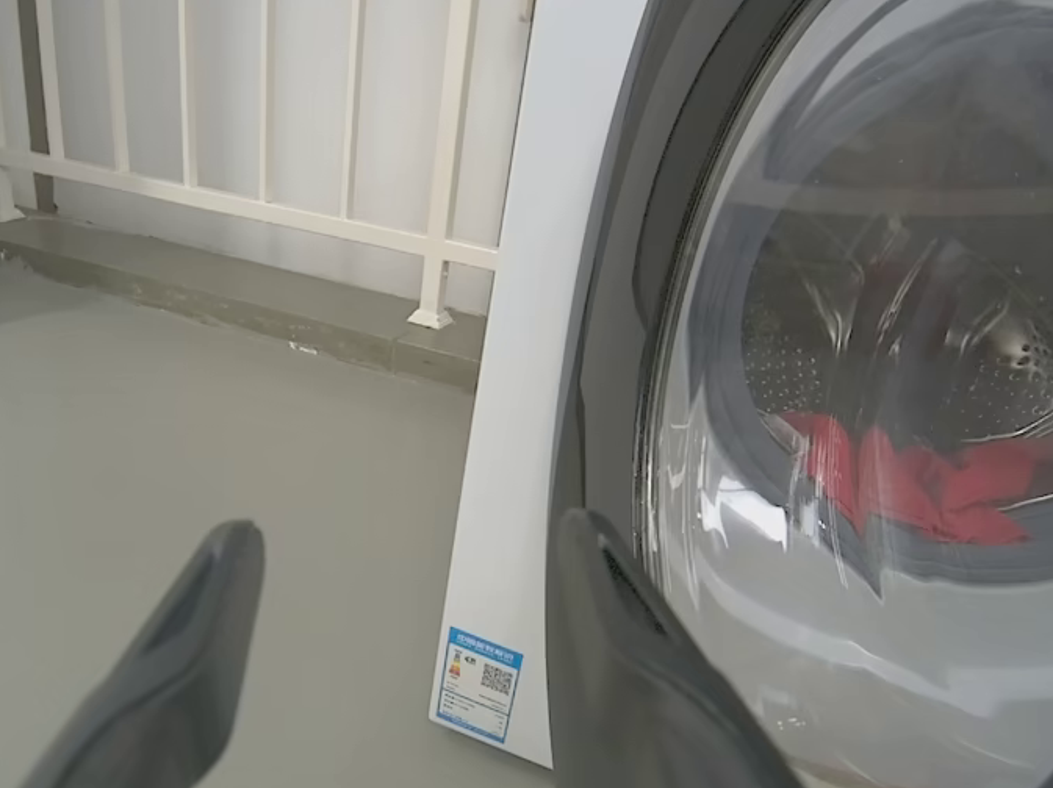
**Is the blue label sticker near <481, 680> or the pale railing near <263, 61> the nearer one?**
The blue label sticker

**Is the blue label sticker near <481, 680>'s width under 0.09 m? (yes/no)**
Yes

